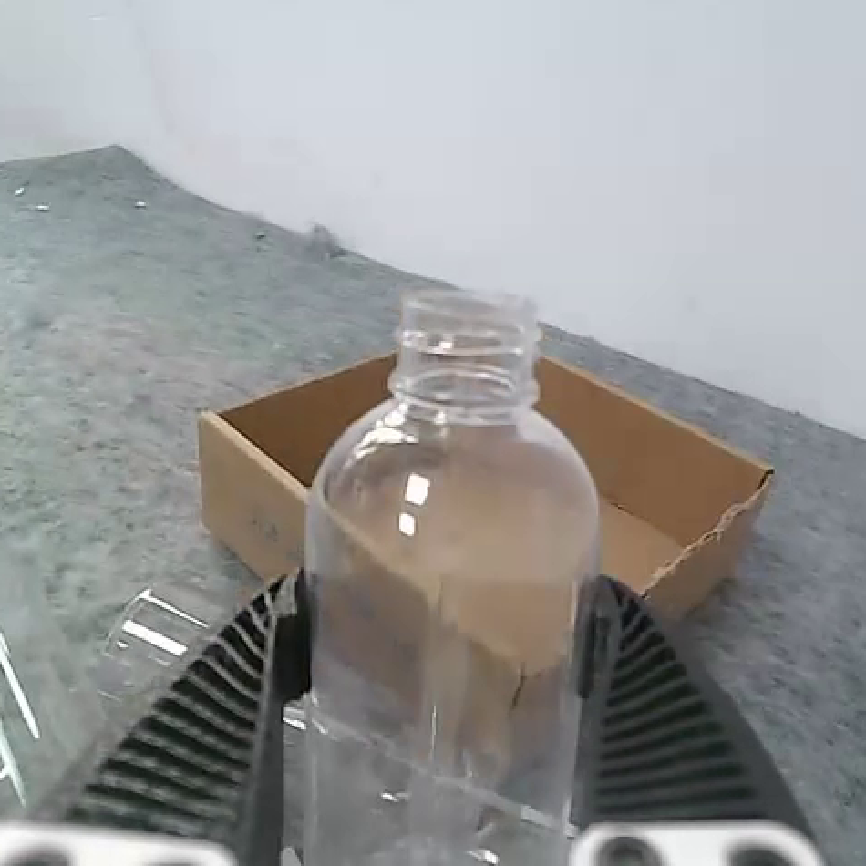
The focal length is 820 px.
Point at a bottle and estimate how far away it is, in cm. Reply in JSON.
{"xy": [453, 551], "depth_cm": 11.3}
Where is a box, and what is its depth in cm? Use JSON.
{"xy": [684, 493], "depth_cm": 35.4}
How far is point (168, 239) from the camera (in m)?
0.582
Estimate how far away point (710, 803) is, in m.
0.082
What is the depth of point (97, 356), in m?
0.440
